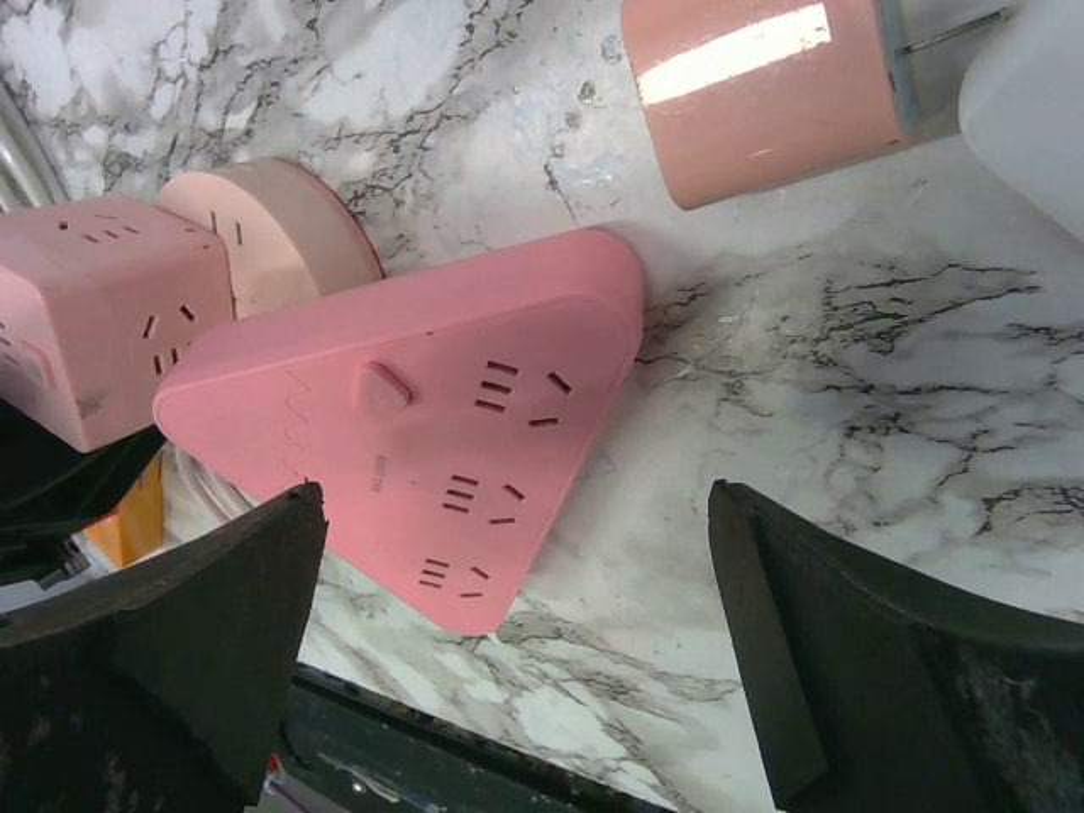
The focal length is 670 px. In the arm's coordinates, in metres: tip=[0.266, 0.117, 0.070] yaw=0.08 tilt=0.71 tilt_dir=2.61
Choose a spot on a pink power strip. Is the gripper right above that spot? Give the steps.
Pink power strip: at (442, 397)
Where the gripper would land: (587, 444)
Error right in the image ≈ -0.030 m
Error up in the image ≈ 0.013 m
Image right, in the arm's axes = (cos(yaw), sin(yaw)) = (cos(0.08), sin(0.08)) = (0.997, 0.080)
Image up, in the arm's axes = (-sin(yaw), cos(yaw)) = (-0.080, 0.997)
Move = error right * image right + error up * image up = -0.030 * (0.997, 0.080) + 0.013 * (-0.080, 0.997) = (-0.031, 0.011) m
Goal = tip + move = (0.266, 0.117) + (-0.031, 0.011) = (0.235, 0.128) m
Distance to move = sqrt((-0.031)^2 + 0.011^2) = 0.033 m
Lined up (within 0.02 m)? 0.033 >= 0.02, so no
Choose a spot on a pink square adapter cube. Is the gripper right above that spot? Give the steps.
Pink square adapter cube: at (110, 280)
Where the gripper would land: (587, 444)
Error right in the image ≈ -0.139 m
Error up in the image ≈ 0.032 m
Image right, in the arm's axes = (cos(yaw), sin(yaw)) = (cos(0.08), sin(0.08)) = (0.997, 0.080)
Image up, in the arm's axes = (-sin(yaw), cos(yaw)) = (-0.080, 0.997)
Move = error right * image right + error up * image up = -0.139 * (0.997, 0.080) + 0.032 * (-0.080, 0.997) = (-0.141, 0.021) m
Goal = tip + move = (0.266, 0.117) + (-0.141, 0.021) = (0.125, 0.138) m
Distance to move = sqrt((-0.141)^2 + 0.021^2) = 0.143 m
Lined up (within 0.02 m)? 0.143 >= 0.02, so no
